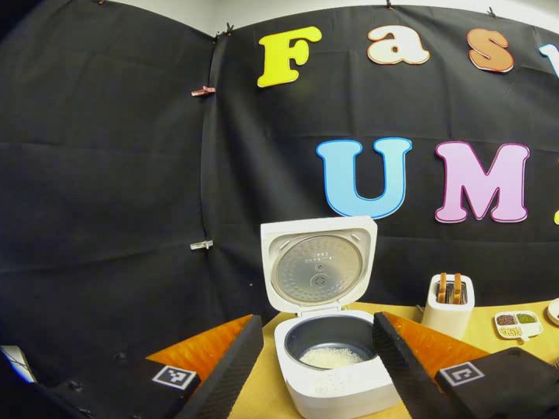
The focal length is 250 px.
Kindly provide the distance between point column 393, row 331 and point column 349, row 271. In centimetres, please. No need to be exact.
43 centimetres
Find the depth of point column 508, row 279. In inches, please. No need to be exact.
23 inches
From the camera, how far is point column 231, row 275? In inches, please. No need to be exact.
42 inches
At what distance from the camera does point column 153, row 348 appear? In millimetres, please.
749 millimetres
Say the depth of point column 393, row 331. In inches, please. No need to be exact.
4 inches
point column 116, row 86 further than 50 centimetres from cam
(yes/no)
Yes
